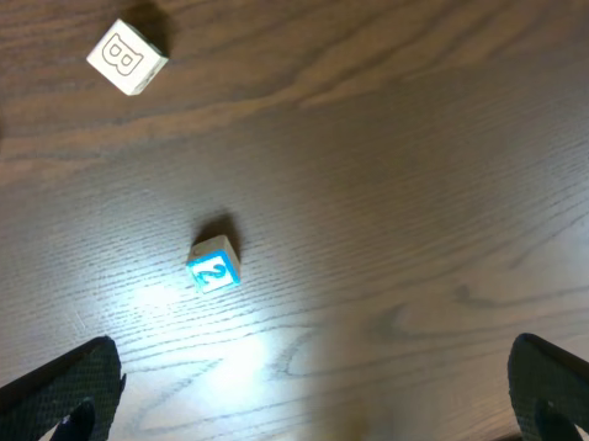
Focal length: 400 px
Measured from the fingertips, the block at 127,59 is 8.3 inches away.
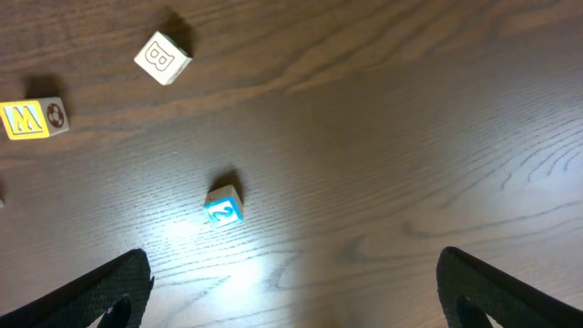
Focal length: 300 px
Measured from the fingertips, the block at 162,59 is 8.2 inches away.
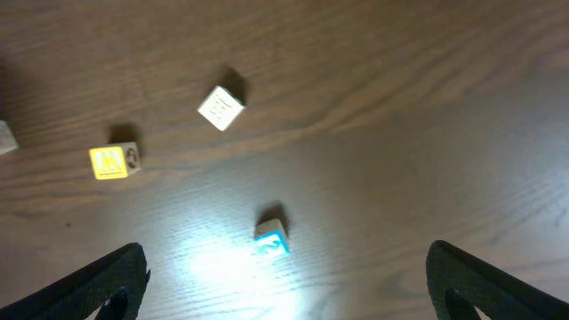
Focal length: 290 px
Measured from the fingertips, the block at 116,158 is 9.4 inches away.
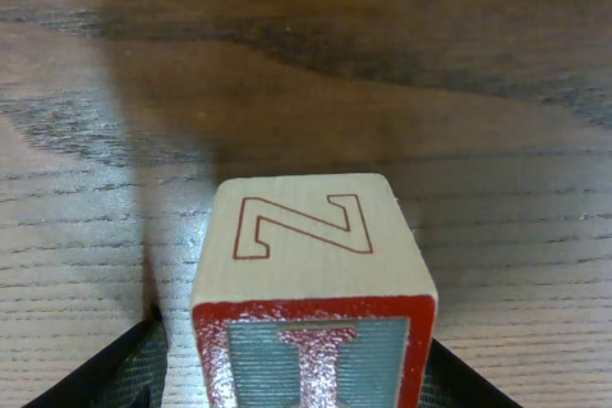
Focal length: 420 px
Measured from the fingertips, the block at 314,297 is 2.0 inches away.
